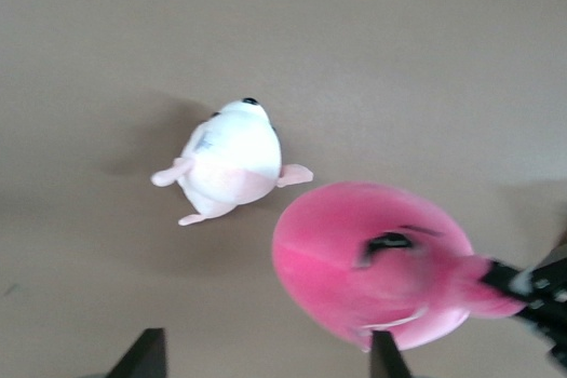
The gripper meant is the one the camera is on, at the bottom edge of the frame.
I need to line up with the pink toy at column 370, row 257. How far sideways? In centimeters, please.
7.1 cm right
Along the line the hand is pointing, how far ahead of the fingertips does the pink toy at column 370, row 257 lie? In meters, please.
0.167 m
